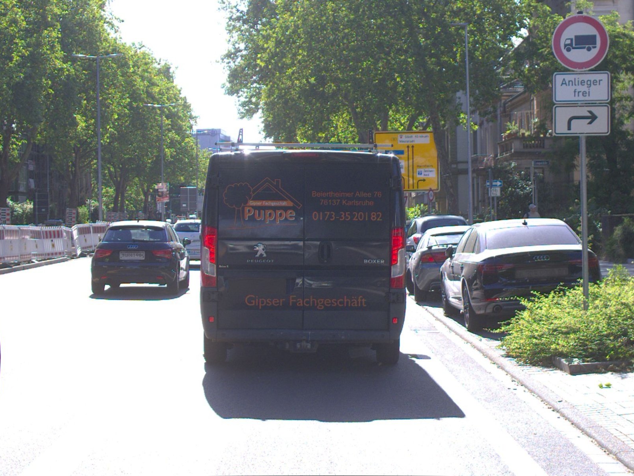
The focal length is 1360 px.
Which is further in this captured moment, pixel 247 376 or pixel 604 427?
pixel 247 376

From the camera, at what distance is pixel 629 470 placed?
823 centimetres

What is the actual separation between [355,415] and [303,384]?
2.02 m

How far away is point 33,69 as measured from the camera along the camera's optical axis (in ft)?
239

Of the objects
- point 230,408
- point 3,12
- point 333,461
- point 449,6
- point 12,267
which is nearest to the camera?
point 333,461

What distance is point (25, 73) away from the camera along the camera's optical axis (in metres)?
68.2

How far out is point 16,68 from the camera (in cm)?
6819

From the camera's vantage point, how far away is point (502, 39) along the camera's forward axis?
51.1 metres

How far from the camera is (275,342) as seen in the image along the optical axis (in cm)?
1277

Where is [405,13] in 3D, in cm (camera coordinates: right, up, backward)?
(329, 824, -5026)

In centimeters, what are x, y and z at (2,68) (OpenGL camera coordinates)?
(-1628, 872, -7036)

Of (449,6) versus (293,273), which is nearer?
(293,273)

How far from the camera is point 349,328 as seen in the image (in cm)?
1285

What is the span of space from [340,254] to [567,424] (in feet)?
11.2

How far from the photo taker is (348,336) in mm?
12852

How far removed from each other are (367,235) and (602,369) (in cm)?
251

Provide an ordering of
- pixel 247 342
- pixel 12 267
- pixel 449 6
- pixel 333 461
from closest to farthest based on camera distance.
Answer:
pixel 333 461 → pixel 247 342 → pixel 12 267 → pixel 449 6

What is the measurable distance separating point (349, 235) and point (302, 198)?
1.84ft

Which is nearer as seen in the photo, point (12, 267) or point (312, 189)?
point (312, 189)

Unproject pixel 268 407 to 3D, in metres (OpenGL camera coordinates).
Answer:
(-0.40, -1.37, -11.00)

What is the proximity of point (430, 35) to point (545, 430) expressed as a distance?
154 ft

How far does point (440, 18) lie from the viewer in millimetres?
52826

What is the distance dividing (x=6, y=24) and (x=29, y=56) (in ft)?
6.34
